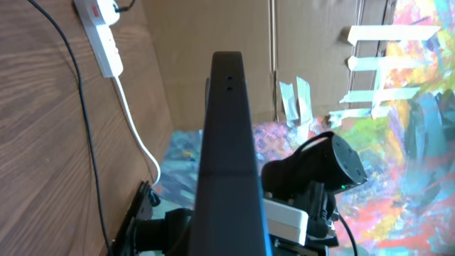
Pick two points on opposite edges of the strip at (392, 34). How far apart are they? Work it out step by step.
Physical size ≈ 32.2 cm
Edges: (348, 35), (433, 34)
Apparent size = √((433 − 348)² + (35 − 34)²) = 85 px
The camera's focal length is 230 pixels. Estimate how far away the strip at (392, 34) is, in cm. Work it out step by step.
Distance from the camera = focal length × physical size ÷ apparent size = 230 × 32.2 ÷ 85 = 87.1 cm
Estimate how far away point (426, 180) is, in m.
1.190
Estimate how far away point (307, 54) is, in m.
0.867
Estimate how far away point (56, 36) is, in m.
0.362
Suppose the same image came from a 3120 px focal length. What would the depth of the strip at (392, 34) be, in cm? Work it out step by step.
Distance from the camera = focal length × physical size ÷ apparent size = 3120 × 32.2 ÷ 85 = 1181.9 cm
